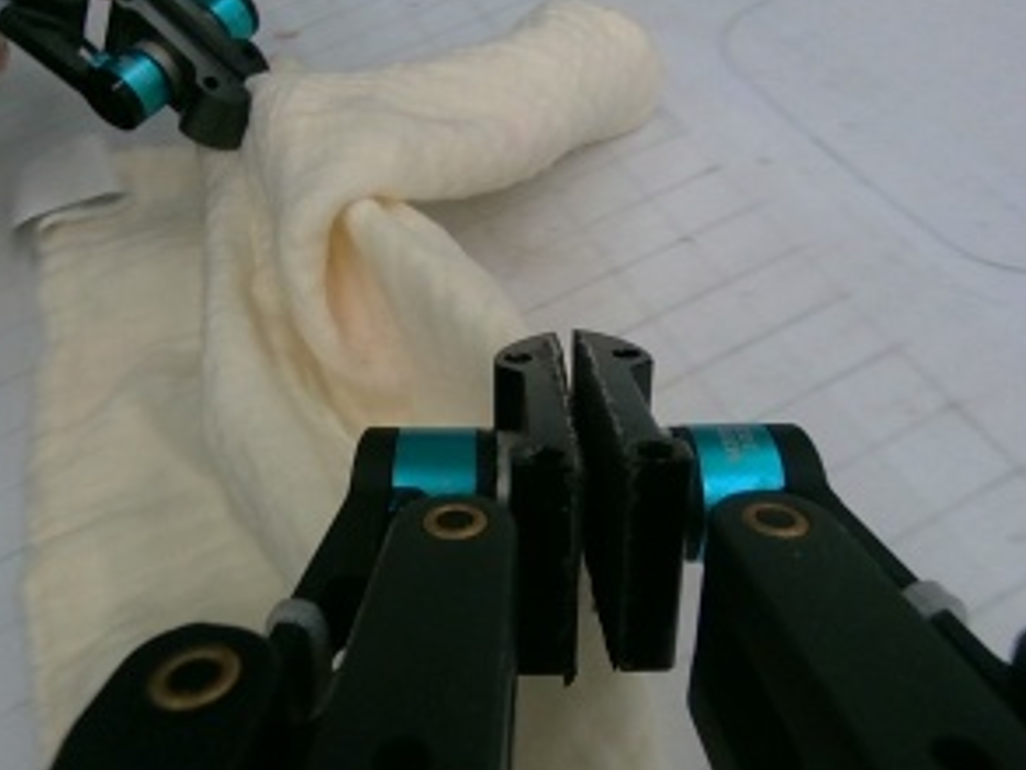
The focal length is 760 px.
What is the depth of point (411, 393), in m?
0.173
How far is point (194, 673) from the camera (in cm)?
5.5
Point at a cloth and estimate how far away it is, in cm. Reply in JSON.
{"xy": [278, 316], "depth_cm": 19.0}
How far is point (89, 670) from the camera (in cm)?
17.4
